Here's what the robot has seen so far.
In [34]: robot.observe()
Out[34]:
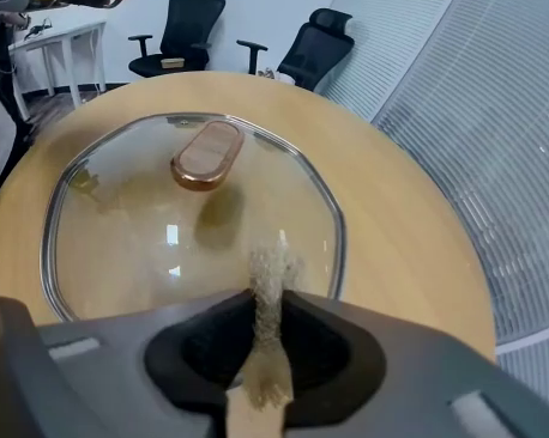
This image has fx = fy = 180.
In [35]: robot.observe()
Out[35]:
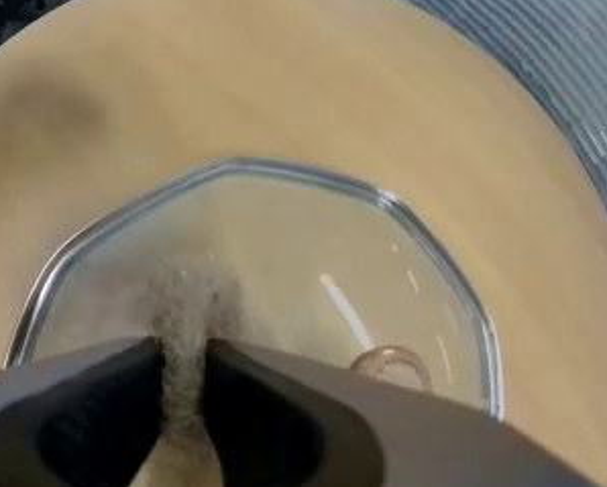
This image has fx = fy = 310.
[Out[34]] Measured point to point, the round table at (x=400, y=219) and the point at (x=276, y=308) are 29.7 centimeters apart.
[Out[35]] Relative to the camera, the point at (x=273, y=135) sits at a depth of 22.3 centimeters.
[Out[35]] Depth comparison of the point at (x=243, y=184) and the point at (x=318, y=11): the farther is the point at (x=318, y=11).
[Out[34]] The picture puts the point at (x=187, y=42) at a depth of 103.1 centimeters.
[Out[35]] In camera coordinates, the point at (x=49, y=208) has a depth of 13.2 centimeters.
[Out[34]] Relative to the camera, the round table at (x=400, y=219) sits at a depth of 29.0 centimeters.
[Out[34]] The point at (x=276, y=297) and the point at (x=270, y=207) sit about 11.1 centimeters from each other.
